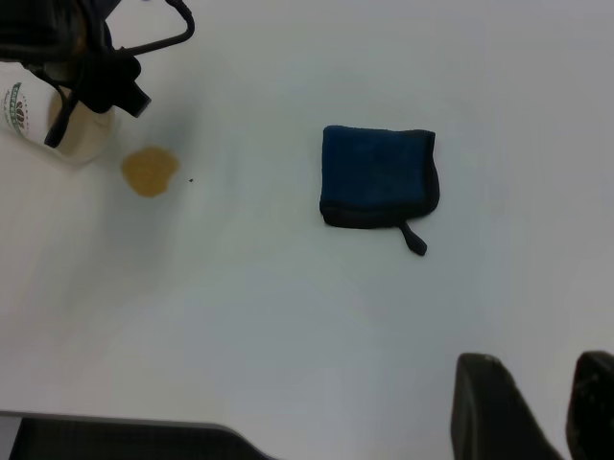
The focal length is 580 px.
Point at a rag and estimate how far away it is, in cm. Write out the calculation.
Pixel: (379, 178)
Opposite edges: (321, 187), (439, 193)
Size in the image = √((439 − 321)² + (193 − 187)²) = 118 px
True size ≈ 11.5 cm
Depth = focal length × true size / size in the image = 580 × 11.5 / 118 = 56.5 cm
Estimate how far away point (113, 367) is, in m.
0.501
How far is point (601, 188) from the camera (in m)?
0.569
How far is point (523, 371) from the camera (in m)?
0.477
